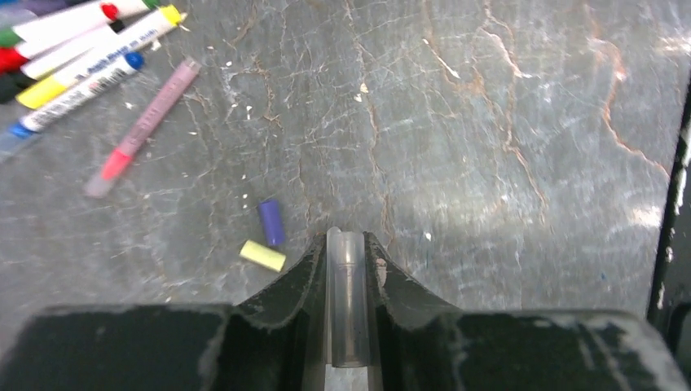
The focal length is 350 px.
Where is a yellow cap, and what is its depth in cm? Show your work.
Pixel: (262, 256)
Edge pixels: (243, 247), (282, 264)
Size in pixels = sqrt((282 - 243)**2 + (264 - 247)**2) = 43 px
Real size ~ 3.0 cm
Depth = focal length * real size / size in pixels = 350 * 3.0 / 43 = 24.4 cm
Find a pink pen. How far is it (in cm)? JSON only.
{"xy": [102, 182], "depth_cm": 25.1}
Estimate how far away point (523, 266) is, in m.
0.249
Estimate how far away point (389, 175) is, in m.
0.242
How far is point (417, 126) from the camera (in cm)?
23.6
